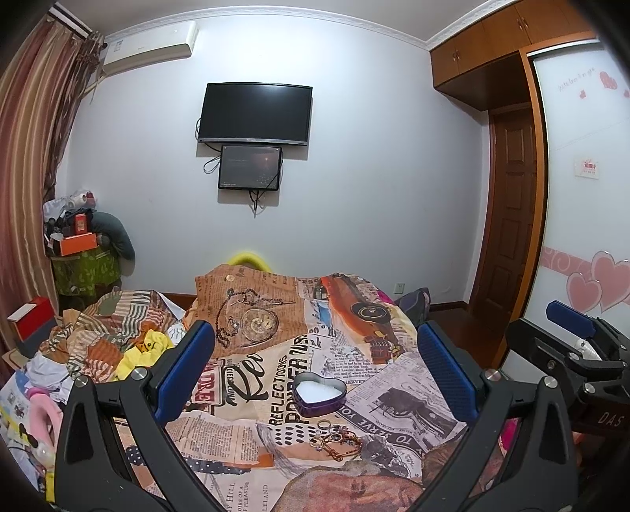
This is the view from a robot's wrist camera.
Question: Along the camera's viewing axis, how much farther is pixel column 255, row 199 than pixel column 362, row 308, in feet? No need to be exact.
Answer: Estimated 2 ft.

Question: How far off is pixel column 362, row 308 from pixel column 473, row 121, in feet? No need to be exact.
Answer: They're about 7 ft apart.

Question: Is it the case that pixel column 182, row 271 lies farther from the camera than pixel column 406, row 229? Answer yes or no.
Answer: No.

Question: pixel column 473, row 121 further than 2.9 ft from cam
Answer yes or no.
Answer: Yes.

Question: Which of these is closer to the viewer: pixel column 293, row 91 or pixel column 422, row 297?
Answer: pixel column 293, row 91

